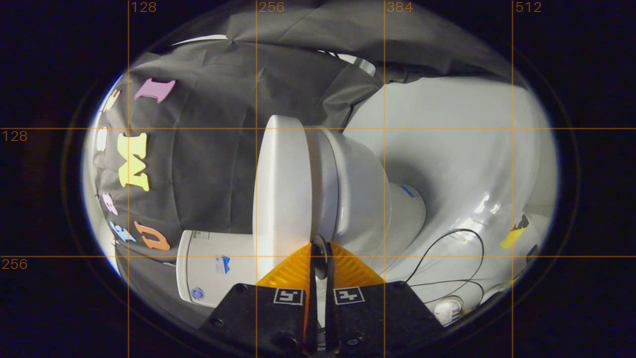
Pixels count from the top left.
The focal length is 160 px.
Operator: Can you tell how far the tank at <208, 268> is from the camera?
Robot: 32.5 cm.
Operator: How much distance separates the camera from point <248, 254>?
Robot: 42.7 cm.
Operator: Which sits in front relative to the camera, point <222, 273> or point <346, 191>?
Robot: Point <346, 191>.
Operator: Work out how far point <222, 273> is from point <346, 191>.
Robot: 48.6 cm.
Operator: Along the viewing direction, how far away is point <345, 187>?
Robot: 15.9 cm.
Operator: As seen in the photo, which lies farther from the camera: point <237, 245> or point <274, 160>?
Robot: Point <237, 245>.
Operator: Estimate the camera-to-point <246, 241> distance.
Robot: 47.4 cm.
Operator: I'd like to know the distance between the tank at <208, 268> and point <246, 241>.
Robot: 19.0 cm.
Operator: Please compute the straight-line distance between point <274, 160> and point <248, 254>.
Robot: 45.3 cm.
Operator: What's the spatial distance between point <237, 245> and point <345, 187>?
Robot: 49.3 cm.
